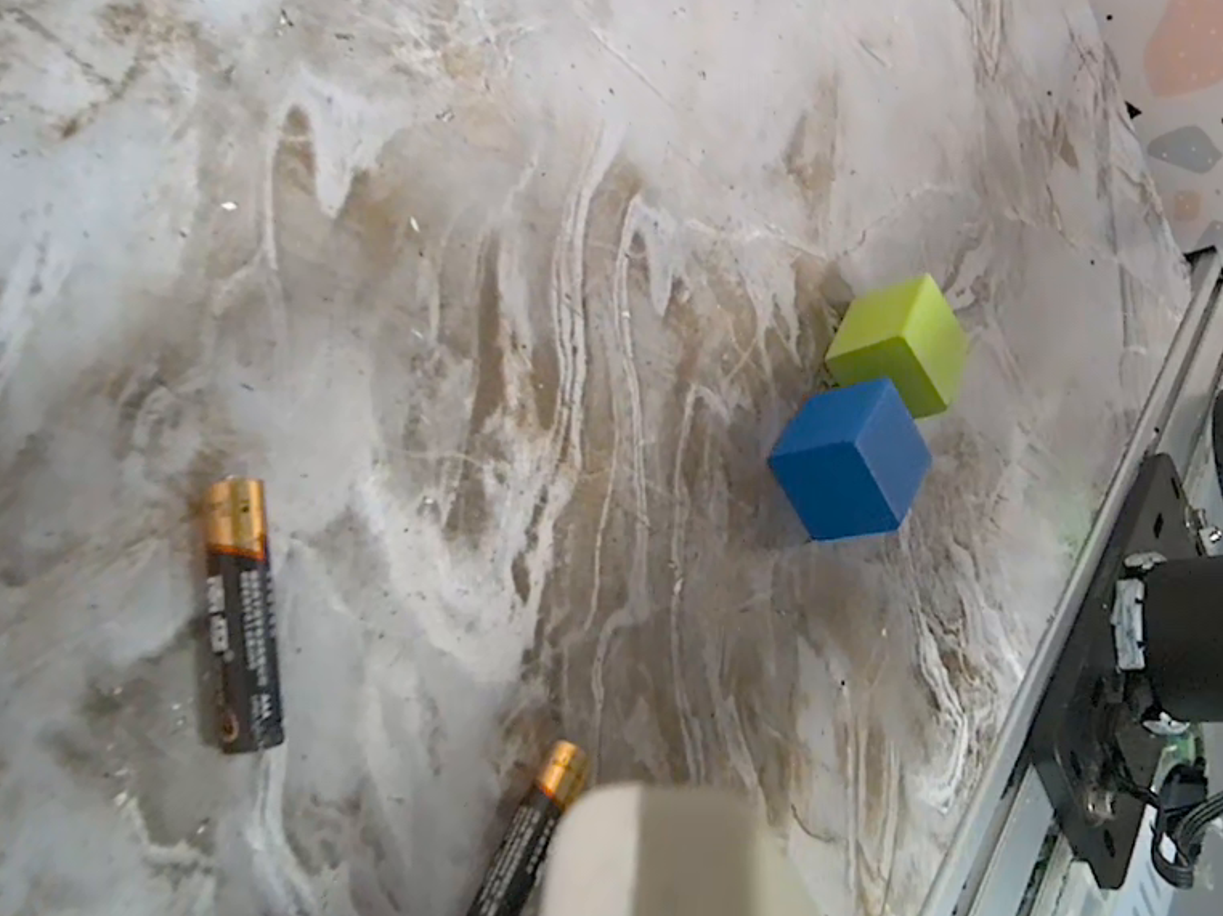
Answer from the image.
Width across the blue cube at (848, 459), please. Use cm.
about 4.1 centimeters
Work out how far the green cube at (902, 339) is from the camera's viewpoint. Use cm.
about 32.0 centimeters
